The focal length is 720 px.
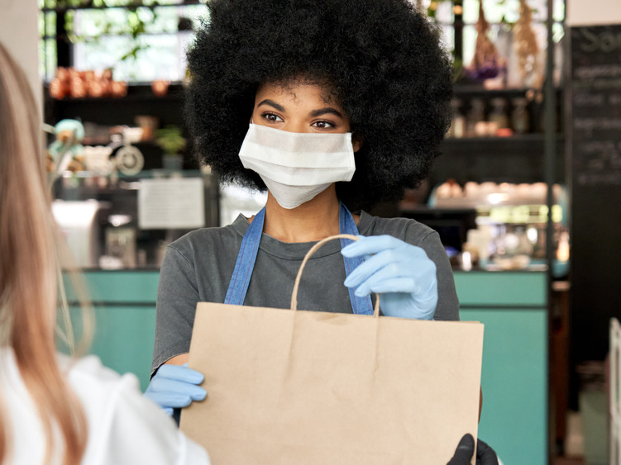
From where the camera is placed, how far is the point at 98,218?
11.5ft

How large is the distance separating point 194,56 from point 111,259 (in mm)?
2087

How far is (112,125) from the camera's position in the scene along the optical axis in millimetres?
5280

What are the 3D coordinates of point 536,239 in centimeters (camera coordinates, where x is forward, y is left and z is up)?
(309, -95, -3)

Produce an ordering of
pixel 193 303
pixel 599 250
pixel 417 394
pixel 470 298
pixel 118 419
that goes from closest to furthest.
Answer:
pixel 118 419 → pixel 417 394 → pixel 193 303 → pixel 470 298 → pixel 599 250

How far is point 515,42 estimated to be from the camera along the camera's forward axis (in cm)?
356

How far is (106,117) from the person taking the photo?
530 cm

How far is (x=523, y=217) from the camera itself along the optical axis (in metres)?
3.83

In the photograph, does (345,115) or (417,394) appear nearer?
(417,394)

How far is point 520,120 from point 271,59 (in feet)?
11.9

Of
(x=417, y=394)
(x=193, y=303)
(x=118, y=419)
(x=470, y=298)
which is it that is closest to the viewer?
(x=118, y=419)

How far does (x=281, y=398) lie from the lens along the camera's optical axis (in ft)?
3.25

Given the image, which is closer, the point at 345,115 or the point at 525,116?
the point at 345,115

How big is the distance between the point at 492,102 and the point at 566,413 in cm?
198

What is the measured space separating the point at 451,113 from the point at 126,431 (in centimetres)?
112

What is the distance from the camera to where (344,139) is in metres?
1.34

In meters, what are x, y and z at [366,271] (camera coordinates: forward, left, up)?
(1.05, -0.08, -0.06)

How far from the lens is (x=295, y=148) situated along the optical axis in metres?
1.28

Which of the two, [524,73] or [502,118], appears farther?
[502,118]

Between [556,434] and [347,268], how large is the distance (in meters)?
3.11

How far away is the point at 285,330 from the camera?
993mm

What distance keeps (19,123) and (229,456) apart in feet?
1.83

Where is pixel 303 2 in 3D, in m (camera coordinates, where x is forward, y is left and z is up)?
(1.39, 0.01, 0.44)
